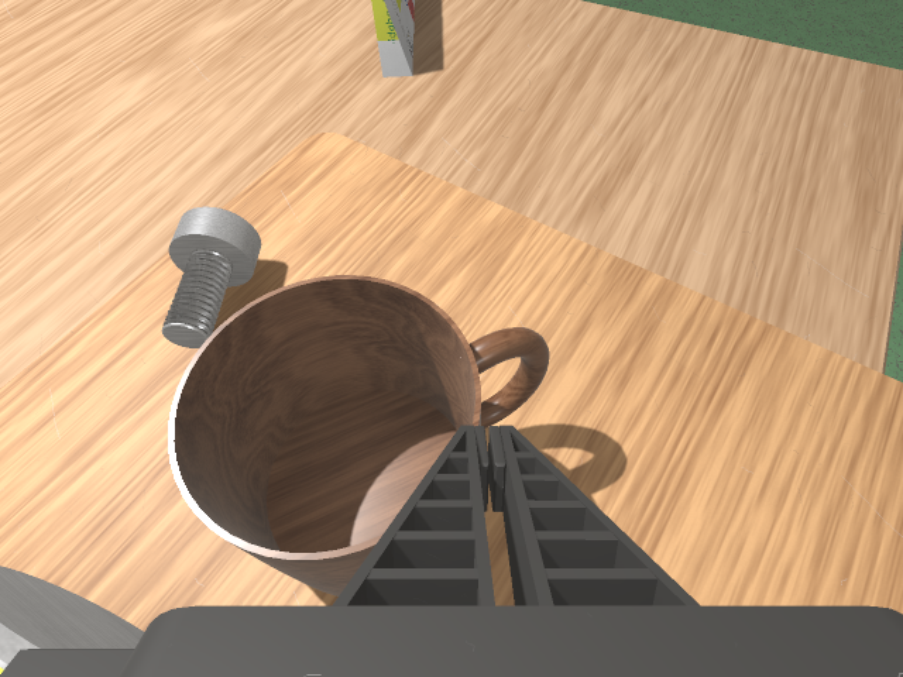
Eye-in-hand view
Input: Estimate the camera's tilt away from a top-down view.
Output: 33°.
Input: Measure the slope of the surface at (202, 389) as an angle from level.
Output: 90°.
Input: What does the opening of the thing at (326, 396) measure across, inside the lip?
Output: 82 mm.
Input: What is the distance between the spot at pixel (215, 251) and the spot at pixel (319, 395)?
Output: 88 mm.
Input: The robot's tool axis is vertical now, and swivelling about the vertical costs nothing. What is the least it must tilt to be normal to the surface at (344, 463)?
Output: 0°.
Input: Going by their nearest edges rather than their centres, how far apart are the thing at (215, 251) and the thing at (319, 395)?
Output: 53 mm.
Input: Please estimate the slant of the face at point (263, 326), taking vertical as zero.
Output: 0°.
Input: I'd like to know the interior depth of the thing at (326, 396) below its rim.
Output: 74 mm.
